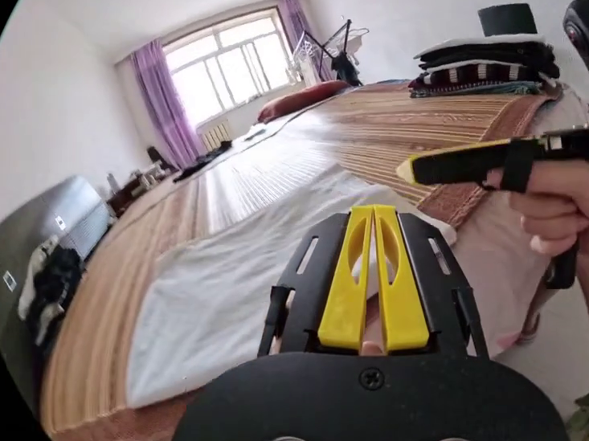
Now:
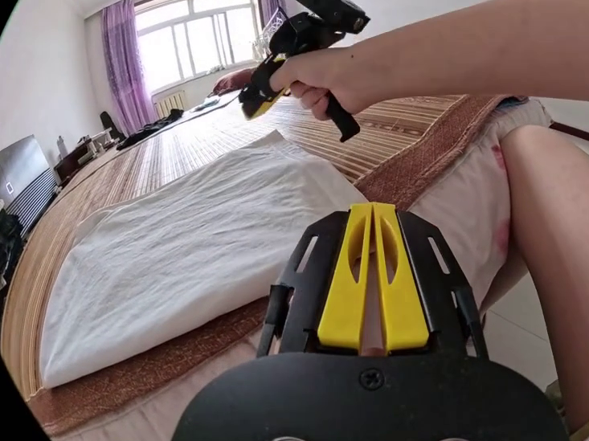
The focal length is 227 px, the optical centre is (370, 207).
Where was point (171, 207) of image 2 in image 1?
[256, 241]
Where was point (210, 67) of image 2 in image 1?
[248, 96]
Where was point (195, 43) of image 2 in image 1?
[230, 75]
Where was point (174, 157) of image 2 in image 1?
[240, 190]
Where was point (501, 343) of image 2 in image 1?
[558, 340]
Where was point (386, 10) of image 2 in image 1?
[409, 16]
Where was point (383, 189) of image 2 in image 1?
[444, 213]
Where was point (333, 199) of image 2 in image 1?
hidden
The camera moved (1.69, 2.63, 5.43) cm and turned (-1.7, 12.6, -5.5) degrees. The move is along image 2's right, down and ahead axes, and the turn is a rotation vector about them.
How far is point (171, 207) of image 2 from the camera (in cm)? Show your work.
Same point in image 1: (256, 241)
Lens distortion: too large to triangulate
Depth by eye: about 26.9 cm
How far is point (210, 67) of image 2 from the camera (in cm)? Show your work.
Same point in image 1: (248, 96)
Lens distortion: too large to triangulate
Depth by eye: about 357.9 cm
